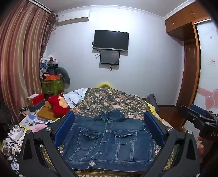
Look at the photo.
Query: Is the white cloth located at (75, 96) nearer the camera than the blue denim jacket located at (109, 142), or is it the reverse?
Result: blue denim jacket
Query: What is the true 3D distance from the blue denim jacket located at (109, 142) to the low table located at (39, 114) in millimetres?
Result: 706
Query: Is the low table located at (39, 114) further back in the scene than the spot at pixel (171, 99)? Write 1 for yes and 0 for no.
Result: 0
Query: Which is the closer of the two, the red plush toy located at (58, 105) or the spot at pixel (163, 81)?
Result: red plush toy located at (58, 105)
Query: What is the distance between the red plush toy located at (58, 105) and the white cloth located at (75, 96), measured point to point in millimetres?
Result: 253
